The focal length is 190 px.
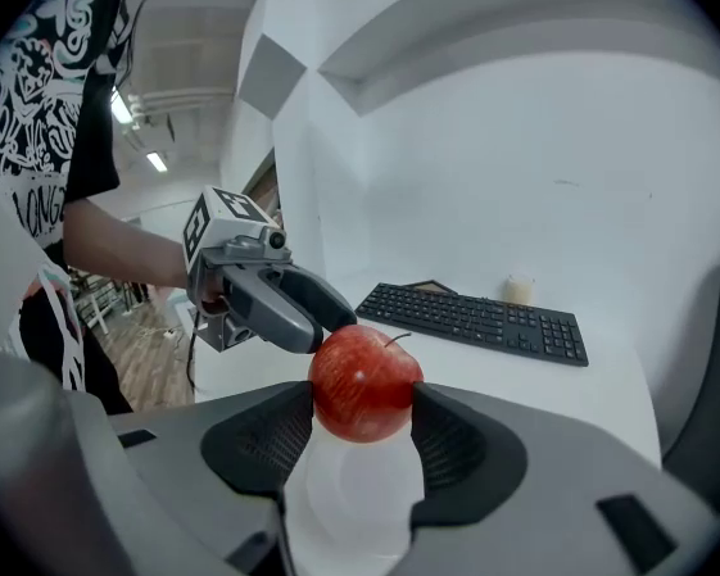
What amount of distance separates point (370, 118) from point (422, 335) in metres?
0.70

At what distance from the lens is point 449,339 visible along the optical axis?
316 mm

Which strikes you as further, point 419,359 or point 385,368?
point 419,359

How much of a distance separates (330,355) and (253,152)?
185.9cm

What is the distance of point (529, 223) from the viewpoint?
32.7 centimetres

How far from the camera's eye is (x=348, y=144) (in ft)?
1.92

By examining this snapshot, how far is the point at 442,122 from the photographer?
387 mm

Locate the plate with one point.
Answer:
(354, 497)

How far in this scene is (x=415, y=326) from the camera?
348 mm

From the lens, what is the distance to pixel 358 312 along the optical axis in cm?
41.6

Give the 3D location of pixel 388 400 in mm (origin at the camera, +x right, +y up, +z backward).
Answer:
(15, -60, -95)

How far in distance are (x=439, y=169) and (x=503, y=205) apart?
7.50 inches

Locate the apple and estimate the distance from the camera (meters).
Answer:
(366,384), 0.095 meters

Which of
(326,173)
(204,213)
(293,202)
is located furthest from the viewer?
(293,202)

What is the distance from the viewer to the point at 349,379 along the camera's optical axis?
0.10 metres

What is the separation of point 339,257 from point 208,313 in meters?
0.56

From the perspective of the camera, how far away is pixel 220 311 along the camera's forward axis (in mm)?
158

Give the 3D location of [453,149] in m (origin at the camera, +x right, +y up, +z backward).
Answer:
(0.234, 0.346, -0.396)

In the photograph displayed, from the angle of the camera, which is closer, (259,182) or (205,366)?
(205,366)
